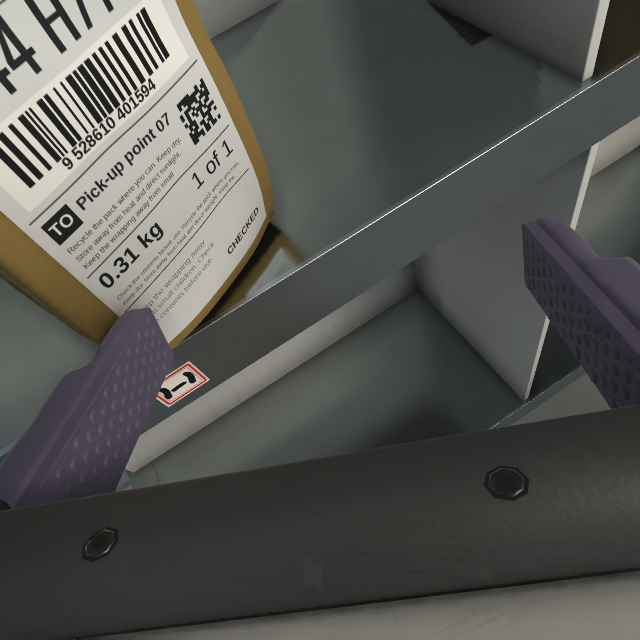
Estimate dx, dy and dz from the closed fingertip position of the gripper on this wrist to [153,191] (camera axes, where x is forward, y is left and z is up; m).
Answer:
(-0.004, 0.053, 0.030)

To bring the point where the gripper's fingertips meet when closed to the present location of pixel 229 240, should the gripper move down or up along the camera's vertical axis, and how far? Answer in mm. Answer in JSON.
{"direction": "up", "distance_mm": 22}

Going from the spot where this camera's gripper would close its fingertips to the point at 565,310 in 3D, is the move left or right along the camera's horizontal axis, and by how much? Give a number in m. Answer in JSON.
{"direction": "right", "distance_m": 0.053}

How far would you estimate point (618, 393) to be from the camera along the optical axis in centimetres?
9.8

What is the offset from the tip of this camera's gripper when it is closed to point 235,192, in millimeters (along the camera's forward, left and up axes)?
(26, 34, 38)

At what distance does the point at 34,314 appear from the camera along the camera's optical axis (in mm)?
219

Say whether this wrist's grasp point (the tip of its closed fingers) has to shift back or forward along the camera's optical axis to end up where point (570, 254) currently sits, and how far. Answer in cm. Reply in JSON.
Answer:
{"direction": "back", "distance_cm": 3.4}

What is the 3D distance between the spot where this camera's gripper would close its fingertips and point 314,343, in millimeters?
449

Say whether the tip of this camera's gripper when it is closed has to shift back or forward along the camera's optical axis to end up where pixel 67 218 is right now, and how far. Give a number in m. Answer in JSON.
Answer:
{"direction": "back", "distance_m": 0.022}

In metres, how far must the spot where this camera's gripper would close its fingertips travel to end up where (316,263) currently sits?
0.051

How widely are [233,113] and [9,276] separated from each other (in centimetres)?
8.3

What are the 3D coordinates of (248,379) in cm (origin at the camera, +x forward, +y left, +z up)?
(58.2, 8.2, -6.8)

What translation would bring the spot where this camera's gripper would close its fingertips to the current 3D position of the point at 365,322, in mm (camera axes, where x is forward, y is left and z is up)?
(473, -52, -11)

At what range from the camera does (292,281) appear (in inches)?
7.91

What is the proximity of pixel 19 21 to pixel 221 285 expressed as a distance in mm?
102

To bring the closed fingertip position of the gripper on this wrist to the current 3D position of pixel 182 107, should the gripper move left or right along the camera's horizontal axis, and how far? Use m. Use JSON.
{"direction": "left", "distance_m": 0.044}

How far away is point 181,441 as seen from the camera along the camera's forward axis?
601 mm

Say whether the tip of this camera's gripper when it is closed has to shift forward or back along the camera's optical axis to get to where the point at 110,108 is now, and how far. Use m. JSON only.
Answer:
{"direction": "back", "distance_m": 0.024}

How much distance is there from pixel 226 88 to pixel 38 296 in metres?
0.084

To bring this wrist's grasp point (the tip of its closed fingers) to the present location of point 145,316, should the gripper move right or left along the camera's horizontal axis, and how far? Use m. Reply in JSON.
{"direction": "left", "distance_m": 0.056}
